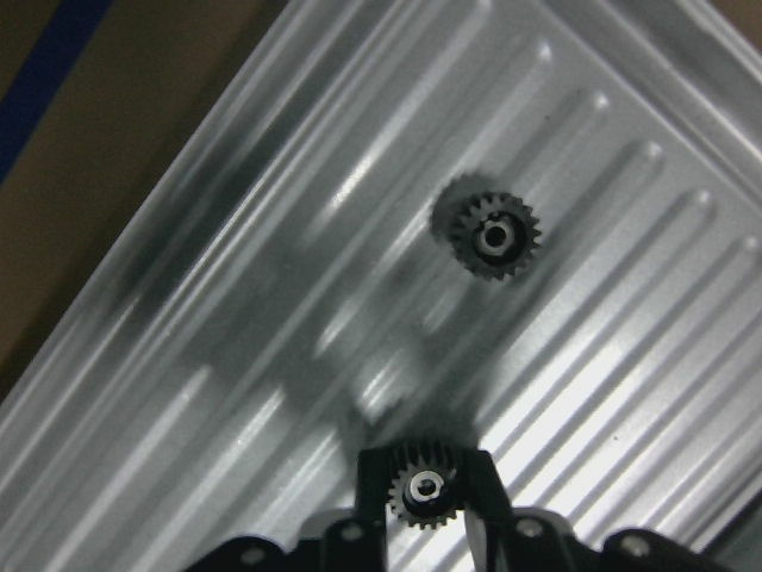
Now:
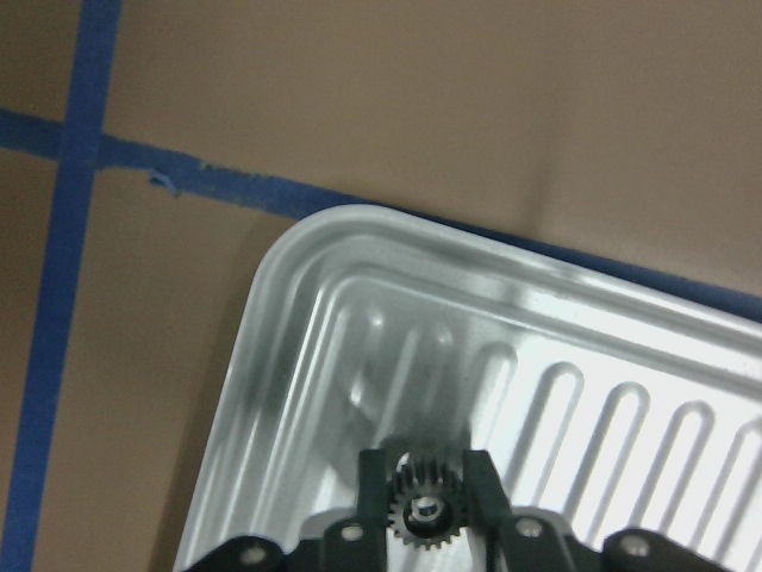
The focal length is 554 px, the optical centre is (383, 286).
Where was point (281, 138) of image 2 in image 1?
out of view
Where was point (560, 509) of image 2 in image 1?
[608, 319]
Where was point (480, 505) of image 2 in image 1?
on the gripper
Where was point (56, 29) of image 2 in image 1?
out of view
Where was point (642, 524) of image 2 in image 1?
[678, 368]
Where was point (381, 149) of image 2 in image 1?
out of view
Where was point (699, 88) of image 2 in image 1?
out of view
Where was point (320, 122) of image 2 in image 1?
out of view
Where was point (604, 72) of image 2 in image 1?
out of view
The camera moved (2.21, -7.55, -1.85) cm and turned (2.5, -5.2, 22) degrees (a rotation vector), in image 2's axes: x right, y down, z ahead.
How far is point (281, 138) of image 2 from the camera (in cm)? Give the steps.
Same point in image 1: out of view, so can't triangulate
Depth: about 14.7 cm
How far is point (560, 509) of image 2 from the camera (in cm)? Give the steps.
Same point in image 1: (608, 319)
Lens distortion: small
Without the rotation = (608, 319) rotated by (-2.5, 5.2, -22) degrees = (668, 244)
Parallax in y = 244 - 509 = -265 px
Pixels from centre = 244 - 286 = -42 px
Depth = (focal length * move down - pixels from centre * move ahead) / parallax = (554 * (-7.55) - (-42) * (-1.85)) / (-265) = (-4182.7 - 77.7) / (-265) = -4260.4 / (-265) = 16.1 cm
